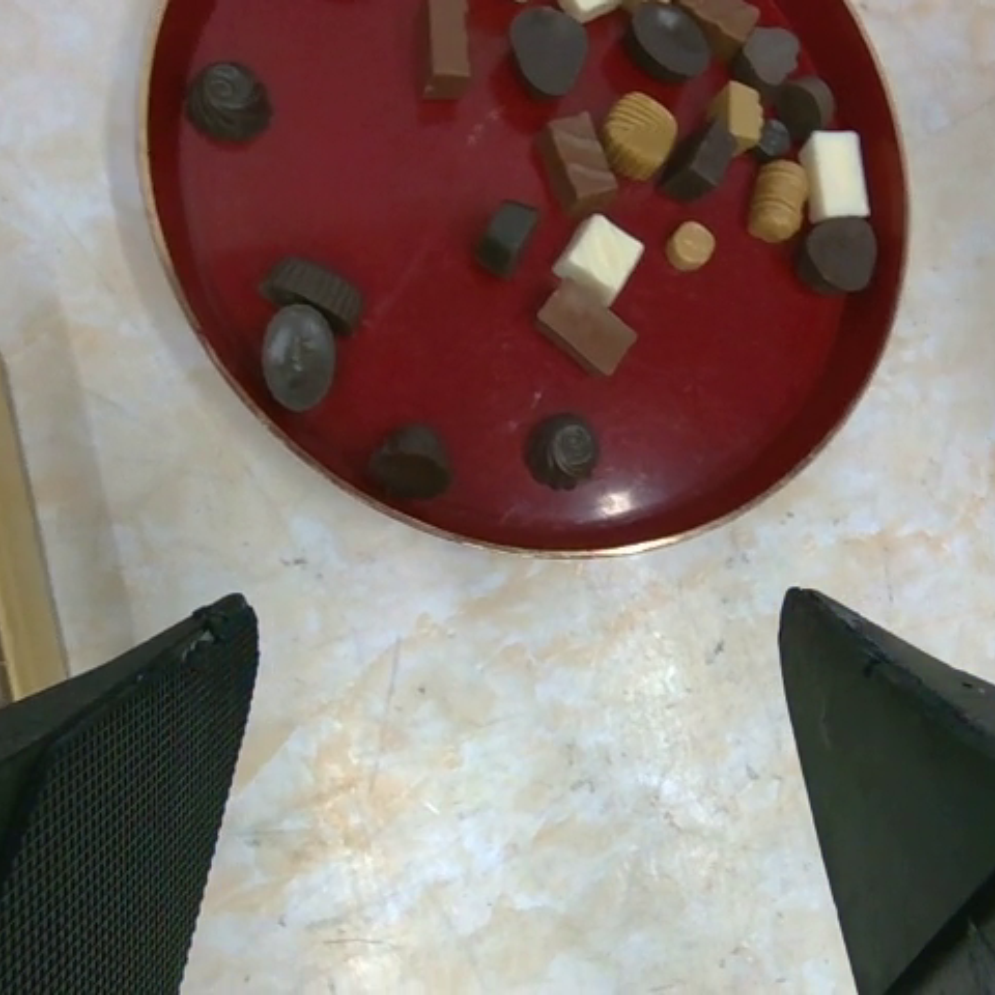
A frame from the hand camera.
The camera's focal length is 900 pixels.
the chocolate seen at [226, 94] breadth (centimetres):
2.8
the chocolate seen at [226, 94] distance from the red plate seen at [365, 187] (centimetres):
5.8
